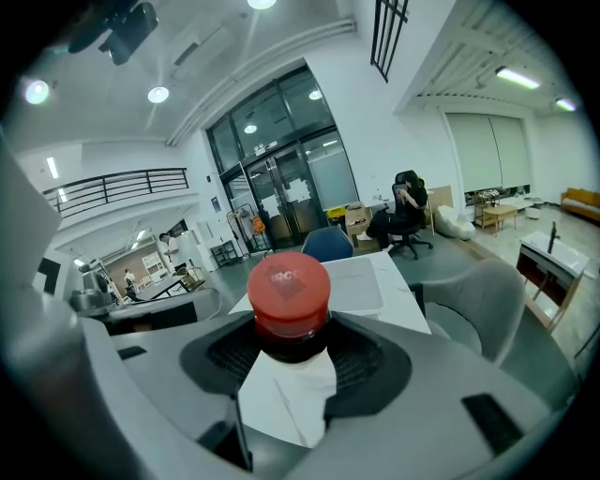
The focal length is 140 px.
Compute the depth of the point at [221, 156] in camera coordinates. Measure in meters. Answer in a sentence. From the viewpoint of this photo, the point at [221, 156] is 3.56 meters away.
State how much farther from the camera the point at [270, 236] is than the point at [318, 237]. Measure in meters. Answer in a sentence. Taking the point at [318, 237] as the reference, the point at [270, 236] is farther away by 2.69 meters.
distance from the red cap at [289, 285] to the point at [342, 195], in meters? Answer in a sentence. The distance of the red cap at [289, 285] from the point at [342, 195] is about 3.24 meters.
